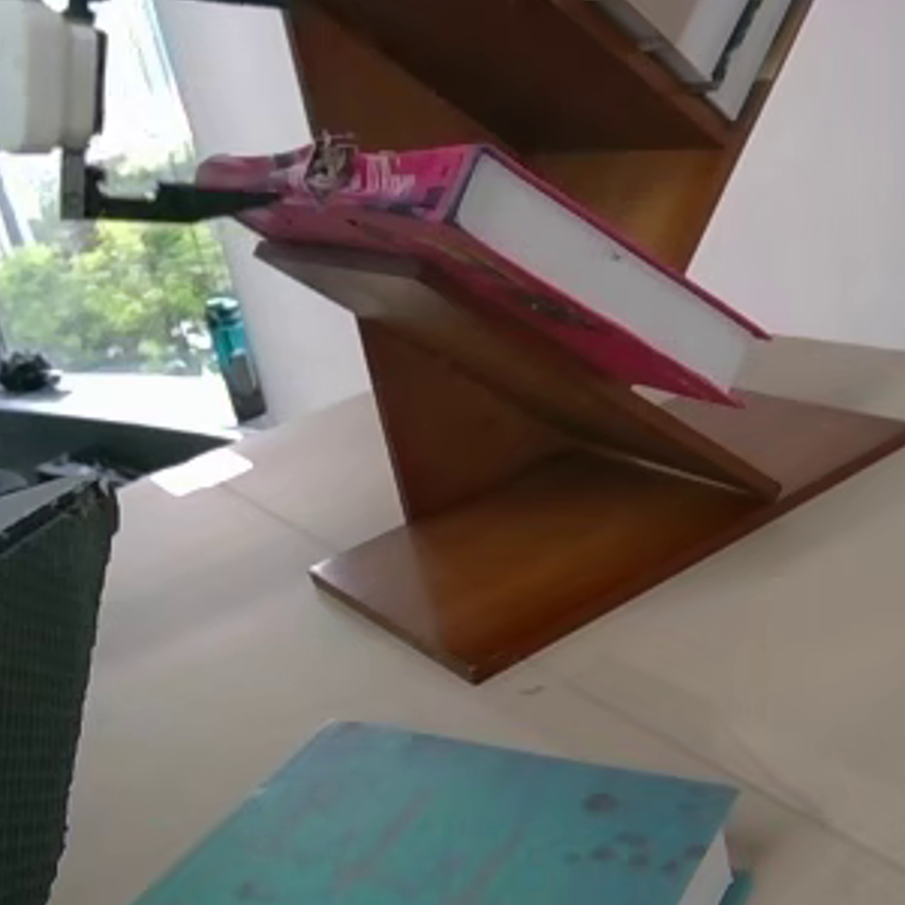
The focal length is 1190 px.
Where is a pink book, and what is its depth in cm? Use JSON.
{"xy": [458, 205], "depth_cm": 37.3}
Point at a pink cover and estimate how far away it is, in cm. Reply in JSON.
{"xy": [359, 202], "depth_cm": 40.5}
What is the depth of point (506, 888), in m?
0.33
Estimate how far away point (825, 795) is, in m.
0.37
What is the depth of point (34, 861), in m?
0.08
